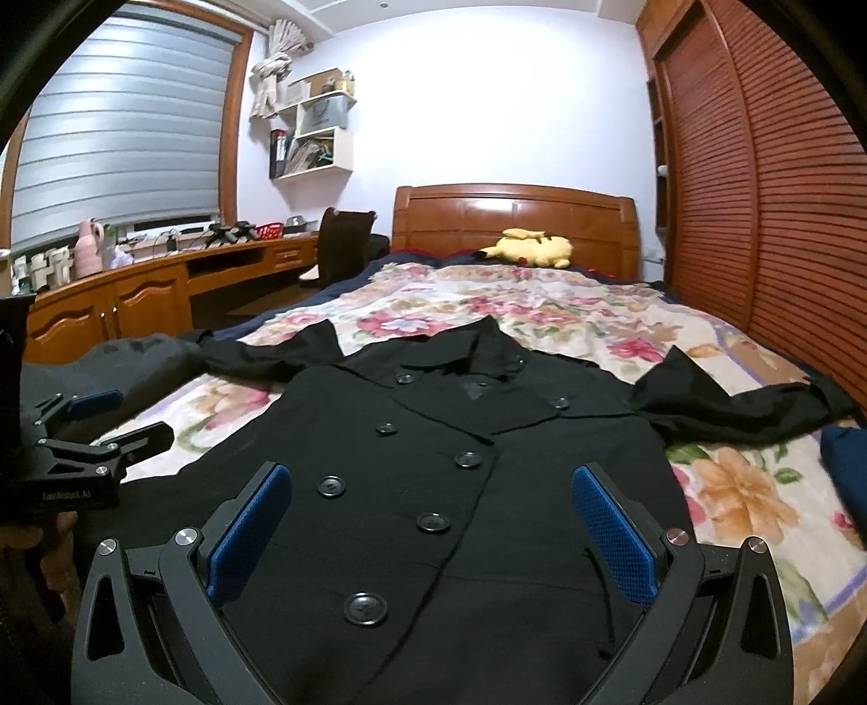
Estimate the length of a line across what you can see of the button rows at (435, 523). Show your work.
True size ≈ 2.0 cm
Edge pixels: (415, 523), (451, 523)
Size in the image = 451 − 415 = 36 px
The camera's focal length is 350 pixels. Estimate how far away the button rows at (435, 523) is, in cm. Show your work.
Distance = focal length × true size ÷ size in the image = 350 × 2.0 ÷ 36 = 19.4 cm
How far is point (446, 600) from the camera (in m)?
0.13
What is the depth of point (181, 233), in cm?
111.2
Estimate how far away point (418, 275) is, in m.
1.38
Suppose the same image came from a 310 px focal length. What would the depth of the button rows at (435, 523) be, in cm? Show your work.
Distance = focal length × true size ÷ size in the image = 310 × 2.0 ÷ 36 = 17.2 cm
